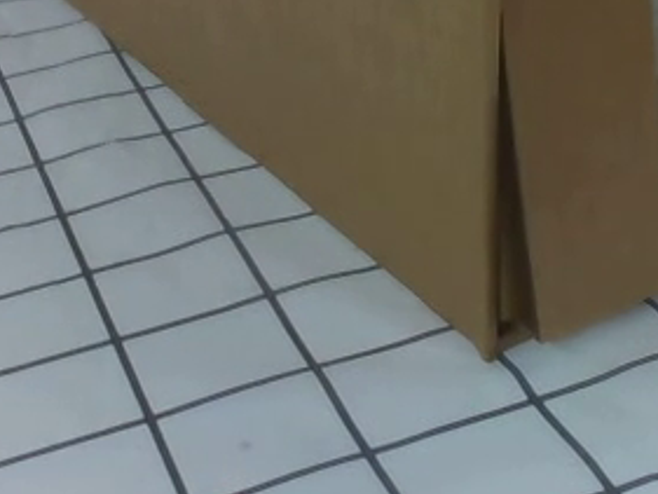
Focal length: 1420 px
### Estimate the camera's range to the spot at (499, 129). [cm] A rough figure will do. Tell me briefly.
From where the picture was taken, the spot at (499, 129) is about 31 centimeters away.

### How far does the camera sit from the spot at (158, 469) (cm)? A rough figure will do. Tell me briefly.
The range from the camera to the spot at (158, 469) is 33 centimeters.

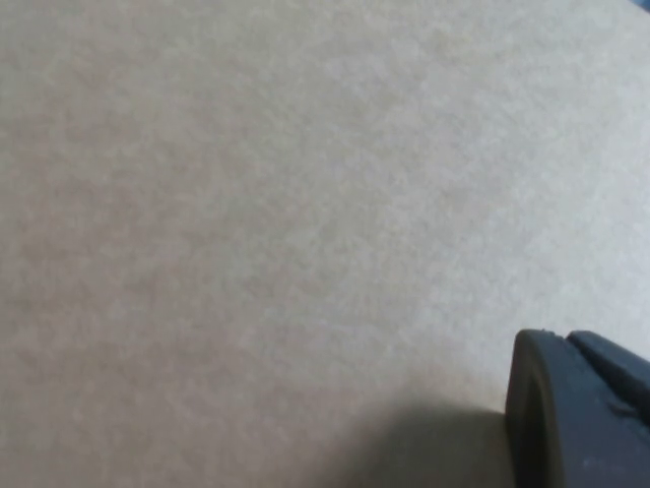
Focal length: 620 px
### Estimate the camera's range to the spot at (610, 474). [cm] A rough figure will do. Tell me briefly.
From where the picture was taken, the spot at (610, 474) is about 7 centimeters away.

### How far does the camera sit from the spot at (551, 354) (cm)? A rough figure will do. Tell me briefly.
The range from the camera to the spot at (551, 354) is 11 centimeters.

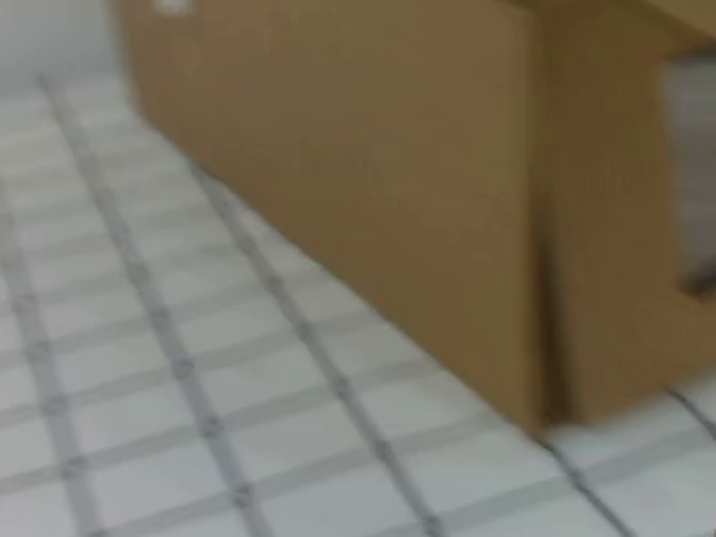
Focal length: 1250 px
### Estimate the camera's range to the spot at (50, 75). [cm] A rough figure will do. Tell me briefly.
From where the picture was taken, the spot at (50, 75) is about 69 centimeters away.

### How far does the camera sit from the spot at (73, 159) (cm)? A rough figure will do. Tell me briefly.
The range from the camera to the spot at (73, 159) is 58 centimeters.

